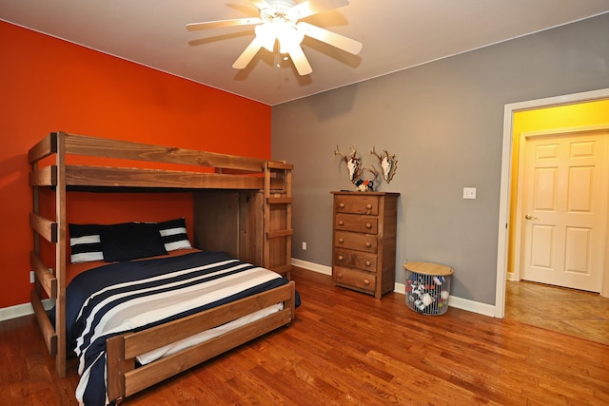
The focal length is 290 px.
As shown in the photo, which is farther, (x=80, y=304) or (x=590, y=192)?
(x=590, y=192)

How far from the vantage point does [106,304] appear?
182 cm

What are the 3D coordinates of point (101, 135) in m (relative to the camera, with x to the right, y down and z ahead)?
(-2.12, -0.70, 3.03)

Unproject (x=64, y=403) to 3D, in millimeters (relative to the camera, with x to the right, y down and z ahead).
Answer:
(-1311, 1096, 1588)

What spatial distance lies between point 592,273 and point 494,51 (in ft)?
9.49

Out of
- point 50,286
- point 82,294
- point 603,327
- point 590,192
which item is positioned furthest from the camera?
point 590,192

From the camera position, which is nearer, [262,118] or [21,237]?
[21,237]

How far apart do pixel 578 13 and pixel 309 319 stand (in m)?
3.28

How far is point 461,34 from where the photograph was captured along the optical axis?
2572 millimetres

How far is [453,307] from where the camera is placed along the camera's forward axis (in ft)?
9.80

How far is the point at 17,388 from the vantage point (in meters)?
1.69

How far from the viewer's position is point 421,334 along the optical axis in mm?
2426

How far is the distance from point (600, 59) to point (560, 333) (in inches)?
87.9

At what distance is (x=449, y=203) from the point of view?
3037 mm

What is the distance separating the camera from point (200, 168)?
151 inches

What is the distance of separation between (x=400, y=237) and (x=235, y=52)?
106 inches

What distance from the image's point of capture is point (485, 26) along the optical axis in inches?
95.7

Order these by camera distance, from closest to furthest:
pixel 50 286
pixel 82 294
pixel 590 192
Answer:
pixel 50 286 < pixel 82 294 < pixel 590 192

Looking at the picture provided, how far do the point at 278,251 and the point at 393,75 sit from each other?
2.42 m

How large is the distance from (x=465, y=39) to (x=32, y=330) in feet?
14.7

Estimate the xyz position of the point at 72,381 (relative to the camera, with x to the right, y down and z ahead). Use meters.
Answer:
(-1.41, 1.09, 1.77)

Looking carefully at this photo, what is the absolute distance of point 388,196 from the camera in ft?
10.5

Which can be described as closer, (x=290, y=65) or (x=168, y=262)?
(x=168, y=262)
